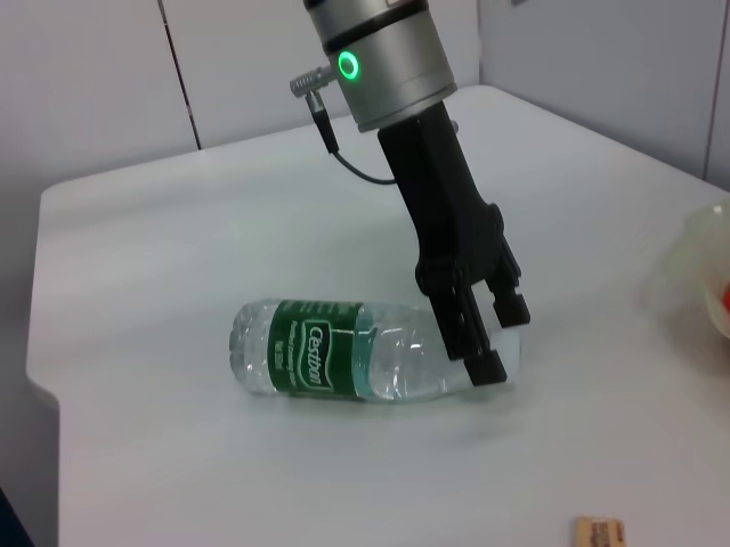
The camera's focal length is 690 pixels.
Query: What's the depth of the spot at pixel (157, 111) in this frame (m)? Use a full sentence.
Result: In this image, the depth of the spot at pixel (157, 111) is roughly 0.847 meters.
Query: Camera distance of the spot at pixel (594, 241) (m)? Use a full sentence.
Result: The spot at pixel (594, 241) lies at roughly 0.577 meters from the camera.
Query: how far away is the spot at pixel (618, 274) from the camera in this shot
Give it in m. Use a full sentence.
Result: From where the picture was taken, the spot at pixel (618, 274) is about 0.530 meters away.
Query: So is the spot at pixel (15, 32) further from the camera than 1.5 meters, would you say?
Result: nope
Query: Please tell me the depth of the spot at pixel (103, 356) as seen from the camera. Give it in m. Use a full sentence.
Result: Measured from the camera, the spot at pixel (103, 356) is 0.515 meters away.
